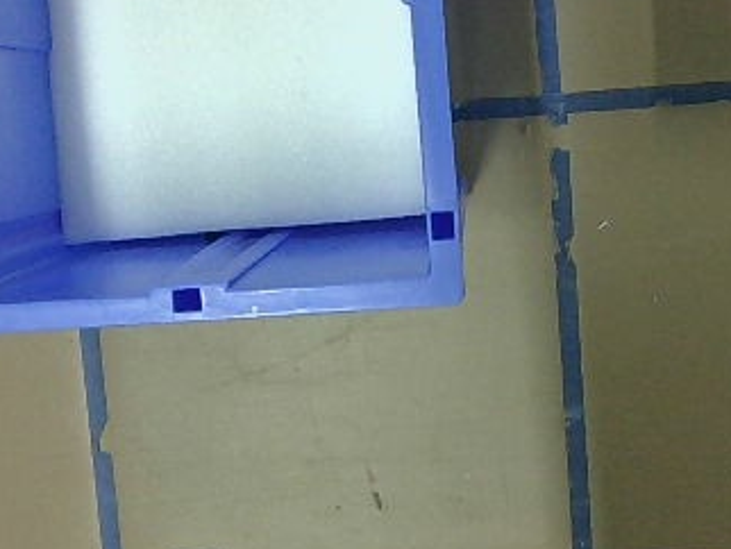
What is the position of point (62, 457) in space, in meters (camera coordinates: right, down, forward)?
(-0.152, 0.092, 0.556)

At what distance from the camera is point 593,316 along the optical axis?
1.670 ft

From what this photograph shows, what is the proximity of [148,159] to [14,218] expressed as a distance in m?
0.065

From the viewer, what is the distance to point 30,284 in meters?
0.431

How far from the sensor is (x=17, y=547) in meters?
0.568

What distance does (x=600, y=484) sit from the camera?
1.719 ft

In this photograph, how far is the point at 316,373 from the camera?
53.2cm

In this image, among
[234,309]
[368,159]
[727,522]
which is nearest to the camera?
[234,309]

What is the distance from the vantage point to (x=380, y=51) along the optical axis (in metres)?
0.465

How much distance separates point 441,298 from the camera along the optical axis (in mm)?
374

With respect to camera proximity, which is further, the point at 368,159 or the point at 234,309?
the point at 368,159

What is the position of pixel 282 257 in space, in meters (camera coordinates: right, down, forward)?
(-0.034, -0.007, 0.435)

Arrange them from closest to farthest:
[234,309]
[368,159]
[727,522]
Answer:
[234,309] < [368,159] < [727,522]

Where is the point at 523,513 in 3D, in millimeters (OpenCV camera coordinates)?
(79, 120, 532)

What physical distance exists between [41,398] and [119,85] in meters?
0.171

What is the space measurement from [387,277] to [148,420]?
0.706 ft

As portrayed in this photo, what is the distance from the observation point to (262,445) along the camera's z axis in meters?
0.542

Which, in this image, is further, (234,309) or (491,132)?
(491,132)

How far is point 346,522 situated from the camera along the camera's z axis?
54.4cm

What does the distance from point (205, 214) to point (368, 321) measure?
0.319ft

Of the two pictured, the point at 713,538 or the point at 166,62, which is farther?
the point at 713,538

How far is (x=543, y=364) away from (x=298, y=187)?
5.89 inches

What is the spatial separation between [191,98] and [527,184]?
0.532 feet
